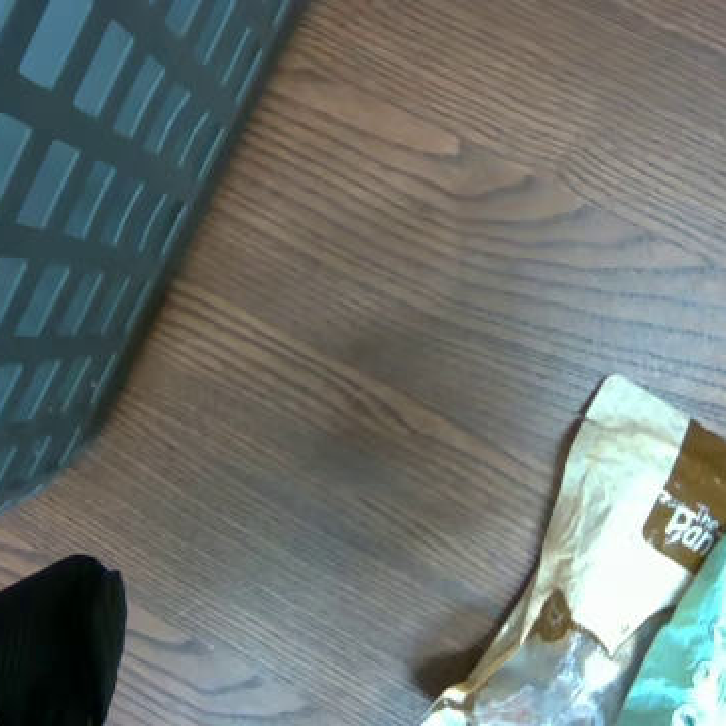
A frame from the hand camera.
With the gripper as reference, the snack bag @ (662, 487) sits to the right.
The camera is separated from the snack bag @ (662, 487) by 29 cm.
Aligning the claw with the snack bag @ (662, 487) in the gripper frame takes 10 cm to the right and 10 cm down.
